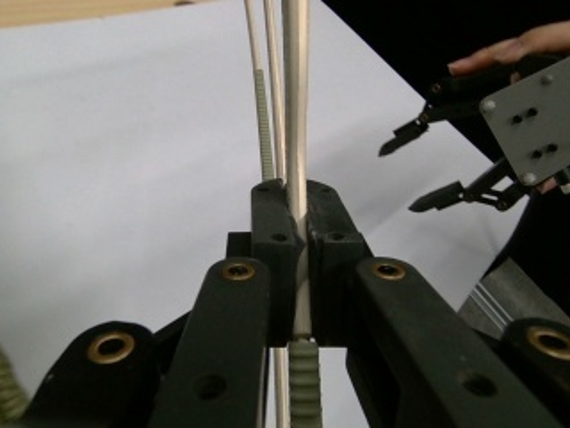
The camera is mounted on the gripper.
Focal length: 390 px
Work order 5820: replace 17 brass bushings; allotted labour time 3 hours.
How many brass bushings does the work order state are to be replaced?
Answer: The work order states that 17 brass bushings are to be replaced.
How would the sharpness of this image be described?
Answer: The image is somewhat soft and grainy, with limited fine detail.
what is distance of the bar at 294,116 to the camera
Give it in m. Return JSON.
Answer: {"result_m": 0.091}
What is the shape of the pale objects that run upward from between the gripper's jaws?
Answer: They are long, thin and straight, like rods.
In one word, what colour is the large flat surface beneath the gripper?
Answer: White
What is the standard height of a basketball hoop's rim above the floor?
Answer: The standard height of a basketball rim is 10 feet, or about 3.05 metres.
